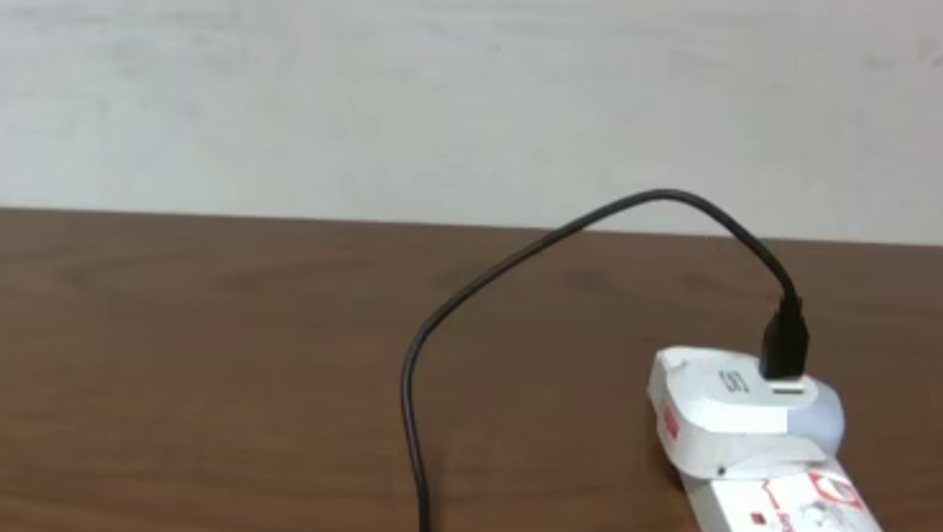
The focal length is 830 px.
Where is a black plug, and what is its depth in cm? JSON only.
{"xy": [785, 344], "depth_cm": 33.6}
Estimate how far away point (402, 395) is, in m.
0.41
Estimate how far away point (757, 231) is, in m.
0.61
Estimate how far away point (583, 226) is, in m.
0.59
